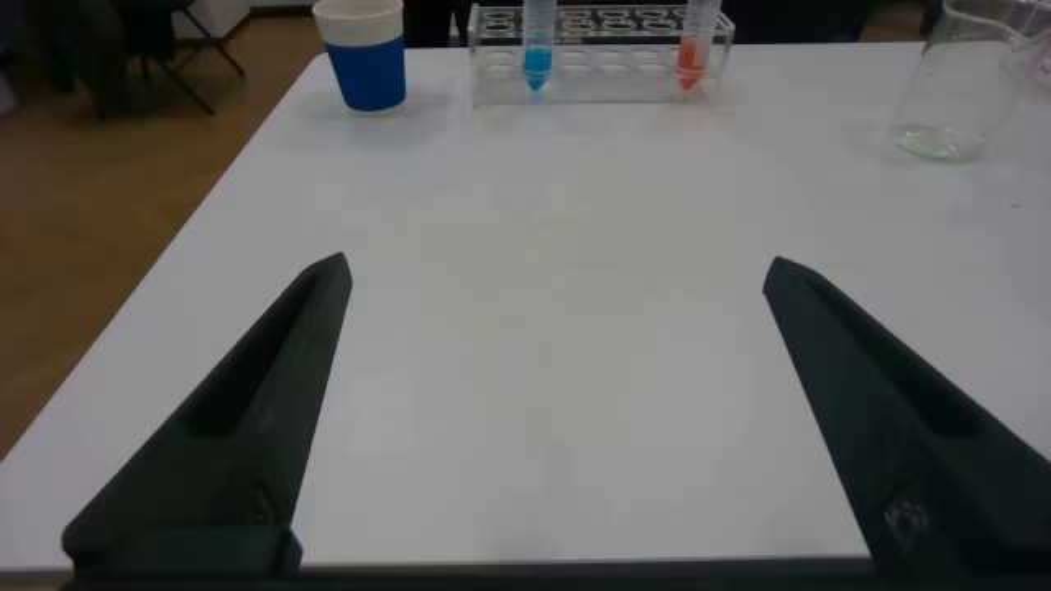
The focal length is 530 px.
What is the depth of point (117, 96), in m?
2.005
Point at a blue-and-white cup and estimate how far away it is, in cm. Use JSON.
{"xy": [358, 23], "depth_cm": 43.3}
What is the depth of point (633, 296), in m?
0.325
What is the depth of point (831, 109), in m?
0.504
